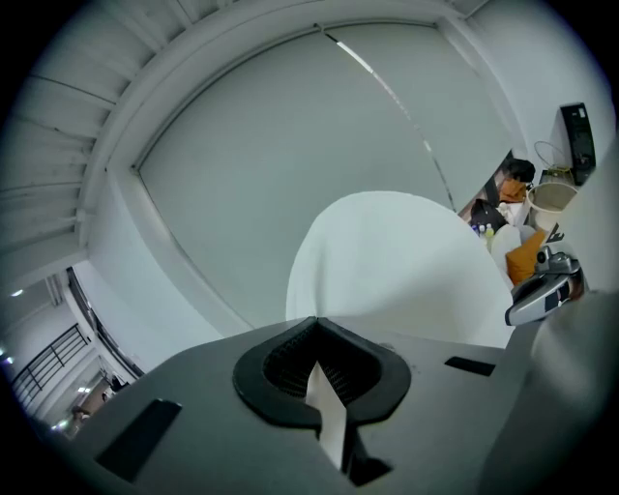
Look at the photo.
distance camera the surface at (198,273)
807 millimetres.

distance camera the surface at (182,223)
728 millimetres.

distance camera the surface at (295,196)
731 millimetres.

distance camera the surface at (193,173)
661 millimetres.

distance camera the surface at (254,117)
608 millimetres.

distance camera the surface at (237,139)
635 millimetres.

